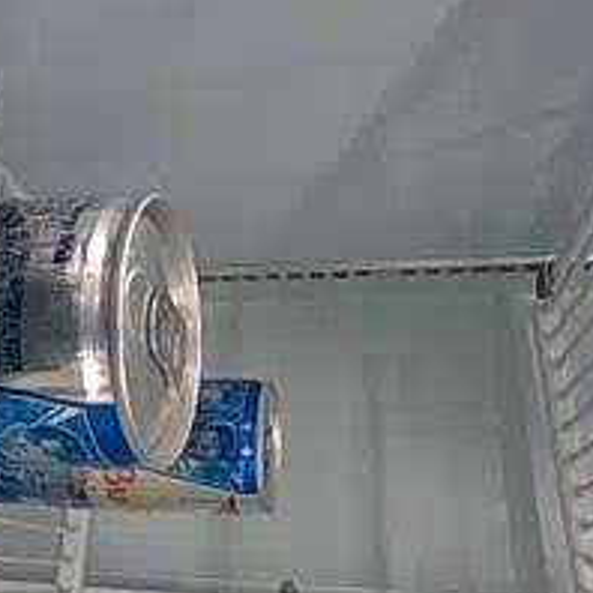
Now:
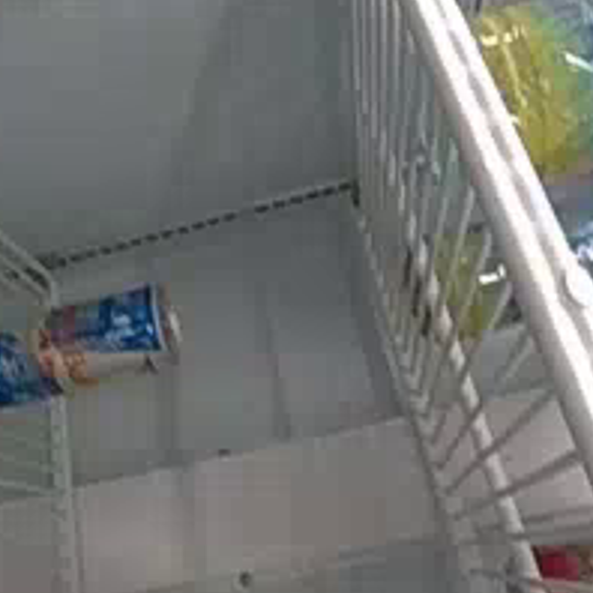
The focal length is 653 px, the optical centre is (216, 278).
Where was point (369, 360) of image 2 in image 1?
[515, 514]
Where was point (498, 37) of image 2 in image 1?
out of view
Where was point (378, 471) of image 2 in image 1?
out of view
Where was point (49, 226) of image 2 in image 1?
hidden
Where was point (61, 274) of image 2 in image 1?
hidden
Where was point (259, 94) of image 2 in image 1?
[474, 125]
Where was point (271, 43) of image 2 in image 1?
[530, 51]
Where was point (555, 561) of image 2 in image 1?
out of view
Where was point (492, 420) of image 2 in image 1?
out of view
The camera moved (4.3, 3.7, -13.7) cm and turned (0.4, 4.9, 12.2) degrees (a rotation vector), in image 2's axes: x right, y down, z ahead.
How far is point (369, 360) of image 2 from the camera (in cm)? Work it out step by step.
Same point in image 1: (515, 514)
Lens distortion: small
Corrected for the turn = (515, 514) rotated by (-0.4, -4.9, -12.2) degrees = (492, 450)
Shift in x = 492 − 369 = 123 px
Pixels from centre = 492 − 216 = 276 px
Depth = (focal length × move right − pixels from centre × move ahead) / shift = (653 × 4.3 − 276 × (-13.7)) / 123 = (2807.9 − (-3781.2)) / 123 = 6589.1 / 123 = 53.6 cm
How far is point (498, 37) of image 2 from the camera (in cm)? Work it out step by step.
Same point in image 1: out of view, so can't triangulate
Depth ≈ 20.8 cm
